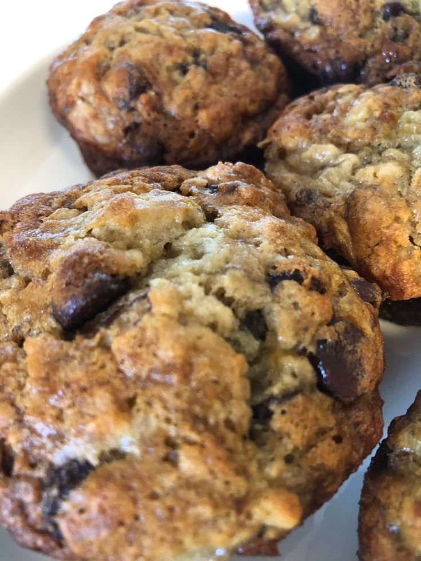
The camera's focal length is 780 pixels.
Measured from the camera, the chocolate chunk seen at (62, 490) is 13.9 centimeters away.
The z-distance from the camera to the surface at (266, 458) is 14.2 centimeters.
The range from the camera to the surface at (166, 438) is 13.8 centimeters.
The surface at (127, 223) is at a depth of 16.4 centimeters.
